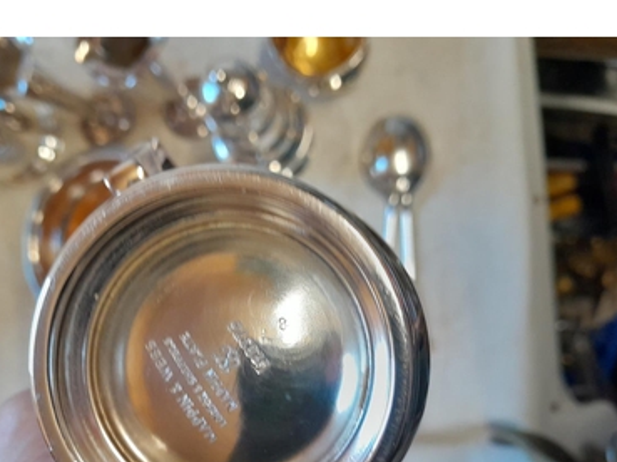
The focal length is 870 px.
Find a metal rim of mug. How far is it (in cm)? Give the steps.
Position in the image: (380, 290)
Opposite edges: (39, 303), (423, 404)
Size in pixels = sqrt((423 - 39)^2 + (404 - 303)^2) = 397 px
Physical size ≈ 8.5 cm
Distance = focal length * physical size / size in pixels = 870 * 8.5 / 397 = 18.6 cm
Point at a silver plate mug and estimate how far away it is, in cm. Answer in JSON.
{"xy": [228, 362], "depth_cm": 19.9}
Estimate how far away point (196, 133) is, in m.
0.26
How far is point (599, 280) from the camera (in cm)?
27.1
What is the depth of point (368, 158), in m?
0.26
